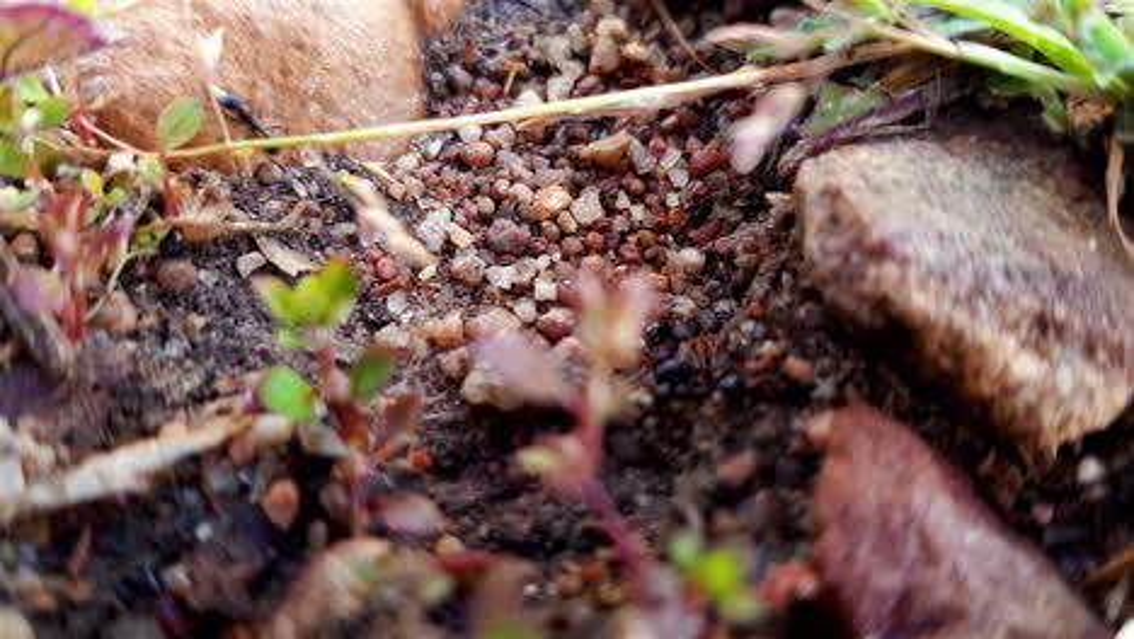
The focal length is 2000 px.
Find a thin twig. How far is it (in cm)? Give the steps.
Location: (568, 107)
Edges: (168, 158), (909, 49)
Size in pixels = √((909 − 168)² + (158 − 49)²) = 749 px
Physical size ≈ 10.6 cm
Depth = focal length × physical size ÷ size in pixels = 2000 × 10.6 ÷ 749 = 28.3 cm
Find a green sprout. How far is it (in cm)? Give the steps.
Location: (316, 335)
Edges: (304, 277), (347, 441)
Size in pixels = √((347 − 304)² + (441 − 277)²) = 170 px
Physical size ≈ 2.1 cm
Depth = focal length × physical size ÷ size in pixels = 2000 × 2.1 ÷ 170 = 24.7 cm
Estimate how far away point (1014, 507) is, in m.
0.253
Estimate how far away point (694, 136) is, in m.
0.310
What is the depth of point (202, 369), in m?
0.265
